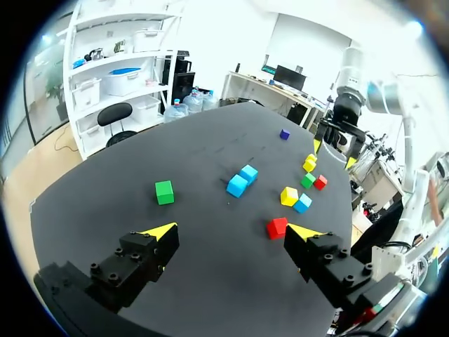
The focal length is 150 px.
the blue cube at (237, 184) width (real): 3.5 centimetres
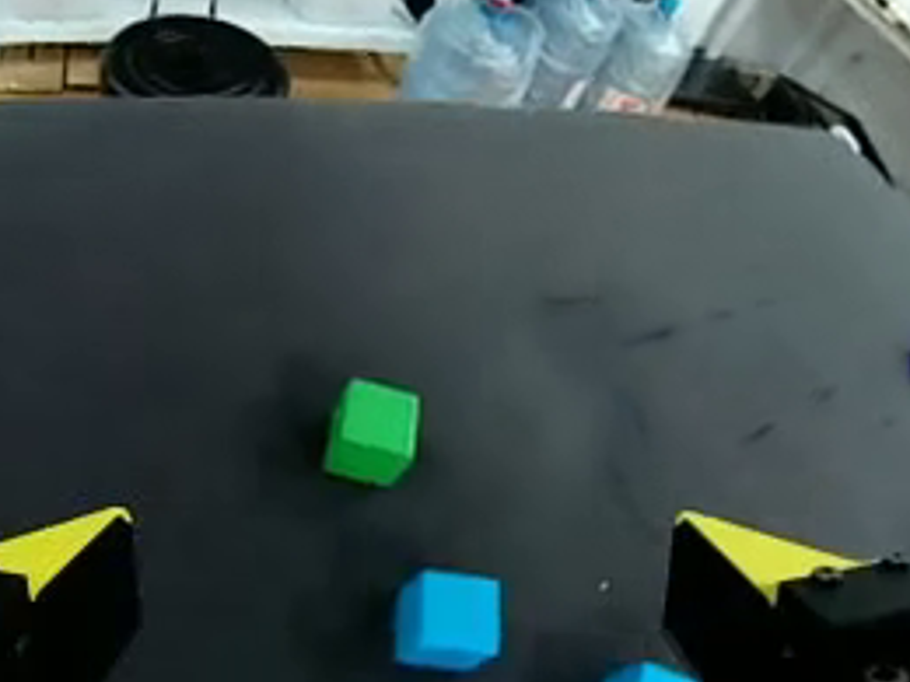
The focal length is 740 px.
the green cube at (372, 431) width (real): 3.3 centimetres
